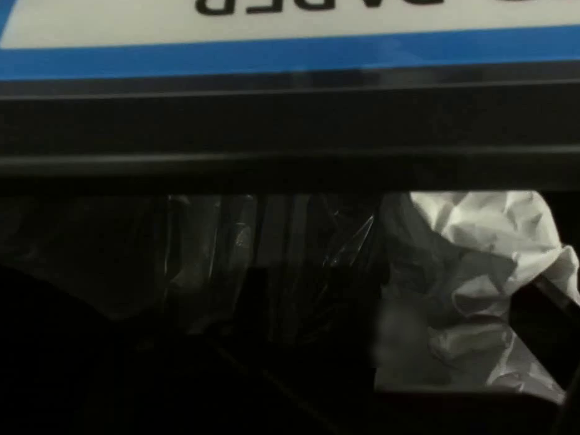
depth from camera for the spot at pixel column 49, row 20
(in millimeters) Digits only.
137
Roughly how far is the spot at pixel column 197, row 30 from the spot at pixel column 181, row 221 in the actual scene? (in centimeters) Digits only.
27.1
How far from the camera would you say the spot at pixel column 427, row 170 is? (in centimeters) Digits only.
11.6
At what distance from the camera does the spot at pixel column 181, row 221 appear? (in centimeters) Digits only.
38.8
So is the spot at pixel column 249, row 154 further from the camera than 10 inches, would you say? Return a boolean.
False
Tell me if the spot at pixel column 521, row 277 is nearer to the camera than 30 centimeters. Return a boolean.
True
